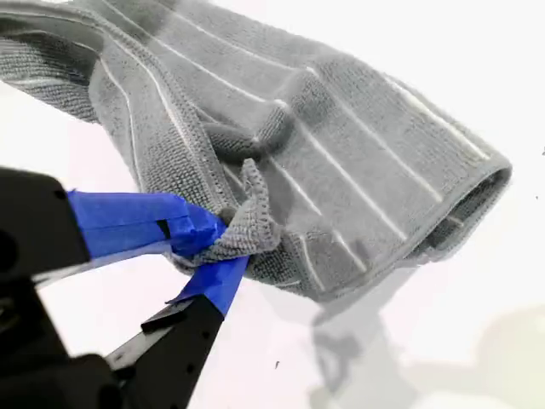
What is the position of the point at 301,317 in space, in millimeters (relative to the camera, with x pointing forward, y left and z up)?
(243, -17, -72)

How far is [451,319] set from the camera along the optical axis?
0.20 meters

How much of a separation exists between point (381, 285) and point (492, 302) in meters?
0.06

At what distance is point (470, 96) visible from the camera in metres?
0.19

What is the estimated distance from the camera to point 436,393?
0.20 metres

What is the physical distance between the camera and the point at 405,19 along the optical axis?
21.1cm

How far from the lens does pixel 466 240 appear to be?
0.640ft

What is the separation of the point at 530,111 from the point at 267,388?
217 mm

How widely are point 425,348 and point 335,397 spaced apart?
0.06 meters

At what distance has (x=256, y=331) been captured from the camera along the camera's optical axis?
0.26 meters

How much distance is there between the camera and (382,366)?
0.22 m

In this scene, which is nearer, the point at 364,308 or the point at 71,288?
the point at 364,308

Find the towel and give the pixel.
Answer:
(341, 153)

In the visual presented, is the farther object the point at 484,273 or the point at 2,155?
the point at 2,155

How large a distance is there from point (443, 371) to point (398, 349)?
0.94 inches

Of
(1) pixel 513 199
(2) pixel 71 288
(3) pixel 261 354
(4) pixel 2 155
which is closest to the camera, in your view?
(1) pixel 513 199

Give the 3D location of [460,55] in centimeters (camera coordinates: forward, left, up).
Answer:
(19.5, -9.3, 7.5)

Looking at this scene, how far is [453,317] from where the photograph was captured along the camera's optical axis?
20.0 cm
